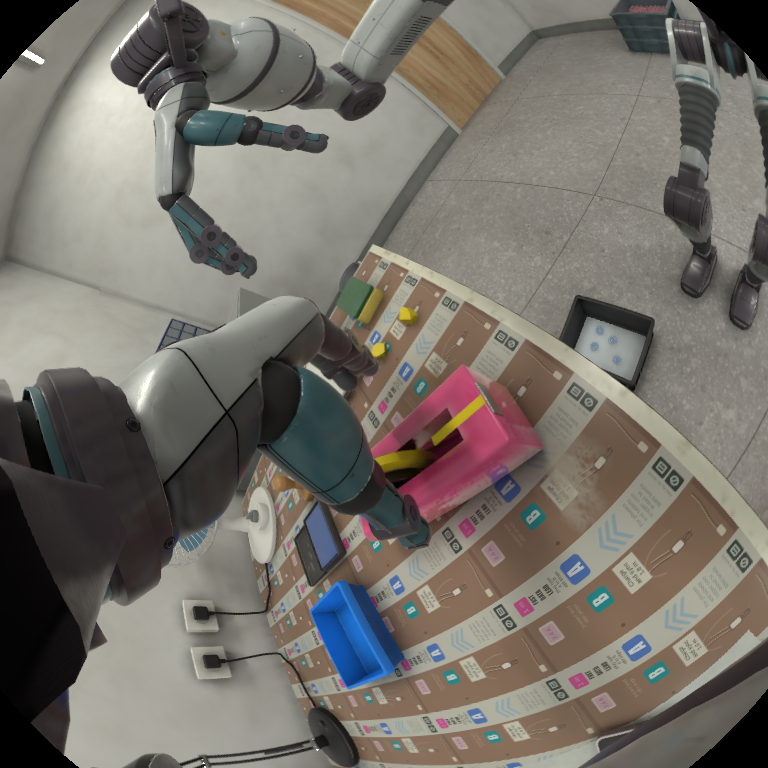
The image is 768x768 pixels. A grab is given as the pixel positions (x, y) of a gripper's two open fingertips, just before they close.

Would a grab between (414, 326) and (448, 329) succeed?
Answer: No

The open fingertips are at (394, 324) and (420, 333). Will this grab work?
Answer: No

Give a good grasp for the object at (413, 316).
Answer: [[395, 324], [426, 308]]

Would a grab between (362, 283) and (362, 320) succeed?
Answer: No

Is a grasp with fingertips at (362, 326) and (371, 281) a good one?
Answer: Yes

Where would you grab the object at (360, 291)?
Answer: [[351, 321], [374, 280]]

